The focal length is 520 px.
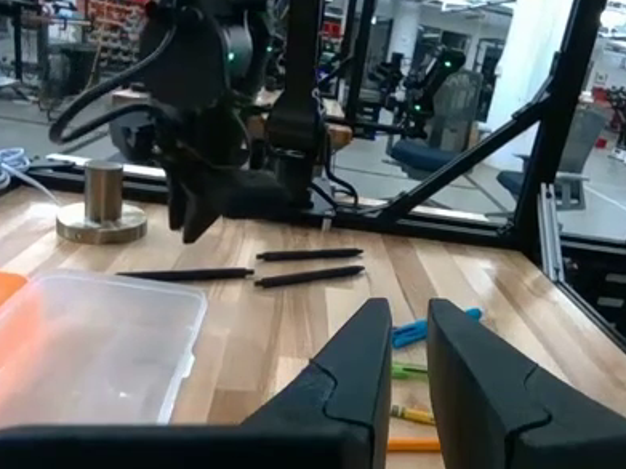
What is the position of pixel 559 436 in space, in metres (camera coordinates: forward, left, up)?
(0.053, -0.026, -0.022)

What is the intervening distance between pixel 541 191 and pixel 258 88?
496 millimetres

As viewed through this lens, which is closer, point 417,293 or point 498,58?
point 417,293

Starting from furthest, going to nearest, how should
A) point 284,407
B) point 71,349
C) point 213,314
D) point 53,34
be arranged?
point 53,34
point 213,314
point 71,349
point 284,407

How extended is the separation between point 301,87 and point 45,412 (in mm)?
470

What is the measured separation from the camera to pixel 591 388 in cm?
44.5

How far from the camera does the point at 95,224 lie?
2.000 ft

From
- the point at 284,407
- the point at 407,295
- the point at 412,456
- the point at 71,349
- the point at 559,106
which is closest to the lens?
the point at 284,407

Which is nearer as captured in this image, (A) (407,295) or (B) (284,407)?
(B) (284,407)

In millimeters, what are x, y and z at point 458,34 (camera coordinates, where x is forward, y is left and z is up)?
(4610, -1332, 1825)

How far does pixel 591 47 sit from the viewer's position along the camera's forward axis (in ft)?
2.20

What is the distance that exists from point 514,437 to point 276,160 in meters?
0.70

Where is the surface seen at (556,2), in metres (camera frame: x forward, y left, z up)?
(4.292, -2.114, 2.020)

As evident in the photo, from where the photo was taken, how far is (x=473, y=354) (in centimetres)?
7.6

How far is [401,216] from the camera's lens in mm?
773

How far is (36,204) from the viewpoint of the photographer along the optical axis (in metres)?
0.69

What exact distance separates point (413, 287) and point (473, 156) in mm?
248

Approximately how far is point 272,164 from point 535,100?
387 millimetres

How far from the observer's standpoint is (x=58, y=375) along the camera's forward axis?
1.244ft

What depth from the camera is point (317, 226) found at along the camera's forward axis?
2.479ft

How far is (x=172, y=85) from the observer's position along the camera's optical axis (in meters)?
0.36

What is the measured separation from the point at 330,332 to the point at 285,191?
0.459 ft
